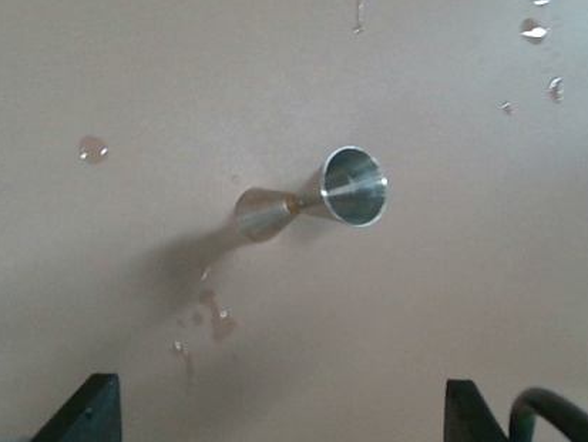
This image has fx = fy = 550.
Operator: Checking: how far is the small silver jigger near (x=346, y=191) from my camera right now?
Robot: I'd estimate 344 millimetres.
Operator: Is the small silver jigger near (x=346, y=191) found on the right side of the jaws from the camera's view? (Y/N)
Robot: Y
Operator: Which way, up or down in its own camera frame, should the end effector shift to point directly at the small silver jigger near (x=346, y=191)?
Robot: Move the hand up.
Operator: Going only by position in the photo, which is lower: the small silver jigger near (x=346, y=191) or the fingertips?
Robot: The fingertips are lower in the photo.
